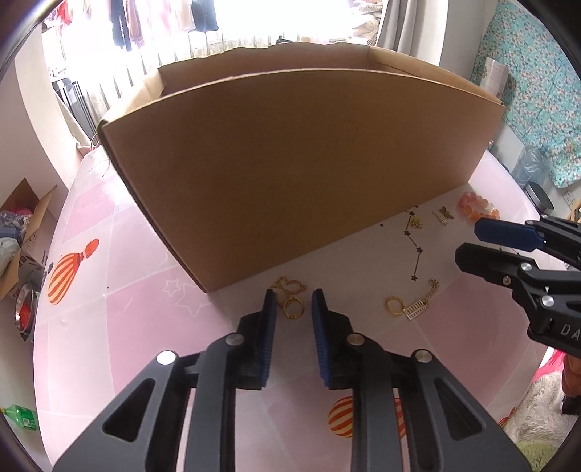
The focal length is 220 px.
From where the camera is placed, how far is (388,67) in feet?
0.640

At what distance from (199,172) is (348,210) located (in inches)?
3.74

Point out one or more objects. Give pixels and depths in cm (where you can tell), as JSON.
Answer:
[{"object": "green bottle", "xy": [18, 417]}, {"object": "ring", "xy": [291, 301]}, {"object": "large open cardboard box", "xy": [301, 163], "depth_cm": 9.2}, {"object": "pink table", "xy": [127, 320], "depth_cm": 13.2}, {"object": "small cardboard box", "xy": [21, 232]}, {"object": "charm", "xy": [409, 310], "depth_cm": 13.5}]

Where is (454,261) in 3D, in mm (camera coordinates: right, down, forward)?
(139, 14, 154)

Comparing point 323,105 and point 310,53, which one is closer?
point 323,105

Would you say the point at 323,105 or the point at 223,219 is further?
the point at 223,219

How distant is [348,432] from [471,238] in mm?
199

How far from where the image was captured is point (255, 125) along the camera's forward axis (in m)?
0.069

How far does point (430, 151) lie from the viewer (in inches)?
4.93

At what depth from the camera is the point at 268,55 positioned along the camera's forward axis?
6.91 inches

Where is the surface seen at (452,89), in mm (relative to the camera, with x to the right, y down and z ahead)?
(100, -96, 85)

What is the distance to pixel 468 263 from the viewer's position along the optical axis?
12.0 centimetres

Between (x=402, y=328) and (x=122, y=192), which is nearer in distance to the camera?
(x=402, y=328)

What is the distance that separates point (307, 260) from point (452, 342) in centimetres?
12.6

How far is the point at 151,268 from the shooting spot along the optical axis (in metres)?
0.158

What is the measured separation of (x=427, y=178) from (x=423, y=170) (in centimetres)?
1.8

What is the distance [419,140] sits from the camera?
11.1 centimetres

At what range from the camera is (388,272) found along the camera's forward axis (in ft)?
0.499
